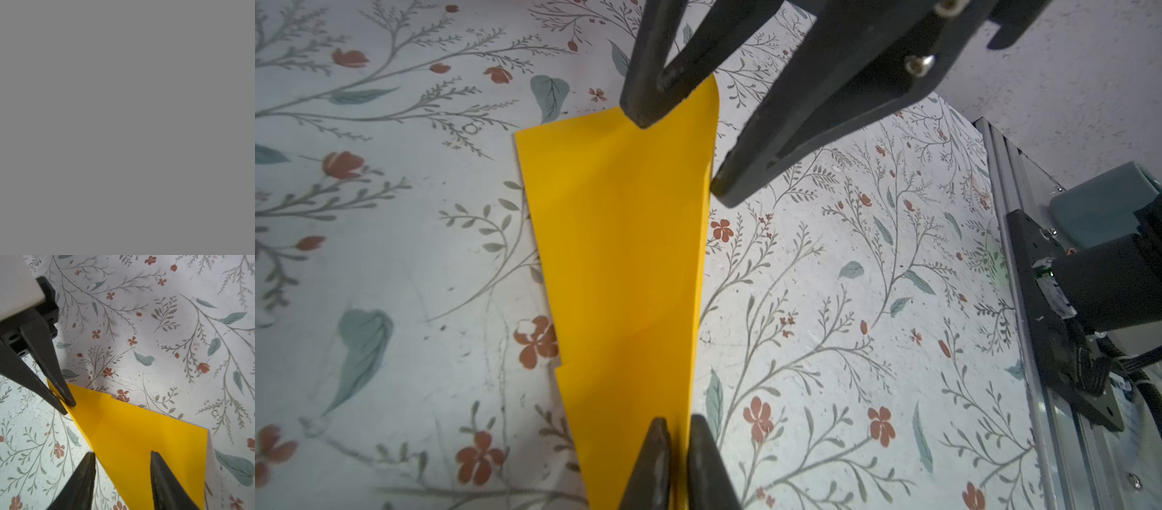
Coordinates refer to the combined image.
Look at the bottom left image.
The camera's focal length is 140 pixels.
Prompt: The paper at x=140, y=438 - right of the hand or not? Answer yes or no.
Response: yes

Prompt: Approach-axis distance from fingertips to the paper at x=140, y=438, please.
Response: 4.1 cm

